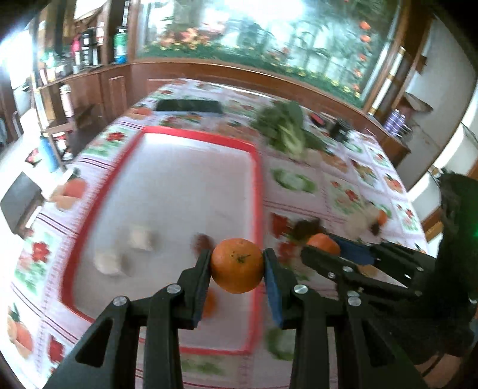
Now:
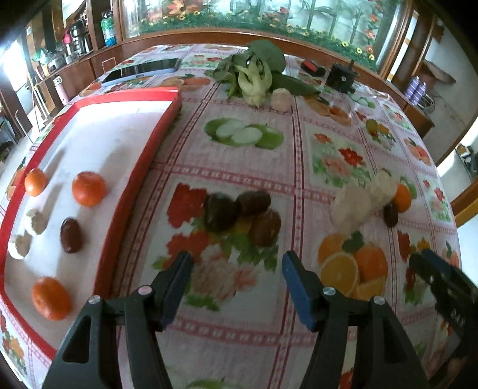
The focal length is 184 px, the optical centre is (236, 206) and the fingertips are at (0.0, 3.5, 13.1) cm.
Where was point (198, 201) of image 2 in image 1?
[283, 223]
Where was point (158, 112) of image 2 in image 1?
[237, 157]
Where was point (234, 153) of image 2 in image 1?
[293, 194]
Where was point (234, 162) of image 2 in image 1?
[295, 200]
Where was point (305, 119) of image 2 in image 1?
[324, 170]
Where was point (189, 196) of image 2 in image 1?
[278, 220]
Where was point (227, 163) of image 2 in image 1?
[291, 201]
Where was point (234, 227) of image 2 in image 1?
[305, 237]
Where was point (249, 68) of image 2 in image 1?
[289, 129]
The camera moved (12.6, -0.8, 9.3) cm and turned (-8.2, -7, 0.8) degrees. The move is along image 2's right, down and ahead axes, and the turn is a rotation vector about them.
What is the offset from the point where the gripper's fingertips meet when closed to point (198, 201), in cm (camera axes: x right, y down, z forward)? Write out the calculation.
In image 1: (283, 223)
Lens distortion: small
With the camera's turn undone = (283, 223) rotated by (8.2, 7, -0.8) degrees = (308, 196)
Disparity in x = 308 - 198 = 110 px
Pixels from centre = 308 - 236 = 72 px
Depth = (focal length · move right - pixels from centre · move ahead) / disparity = (184 · 12.6 - 72 · 9.3) / 110 = (2318.4 - 669.6) / 110 = 1648.8 / 110 = 15.0 cm
Right of the camera = (x - centre x) · depth / focal length = (198 - 236) · 15.0 / 184 = -3.1 cm
Down from the camera = (y - centre y) · depth / focal length = (201 - 206) · 15.0 / 184 = -0.4 cm
From the fingertips = (right, down, depth) - fingertips = (-3.1, -0.4, 15.0) - (0.0, 3.5, 13.1) = (-3.1, -3.9, 1.9) cm
Would closing now pinch that exact spot? no
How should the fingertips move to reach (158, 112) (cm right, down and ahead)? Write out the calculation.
In image 1: (237, 157)
Lens distortion: too large to triangulate
Estimated depth ≈ 19.4 cm
Right of the camera ≈ -9.8 cm
Down from the camera ≈ -11.8 cm
From the fingertips = (right, down, depth) - fingertips = (-9.8, -11.8, 19.4) - (0.0, 3.5, 13.1) = (-9.8, -15.3, 6.3) cm
Would closing now pinch that exact spot? no
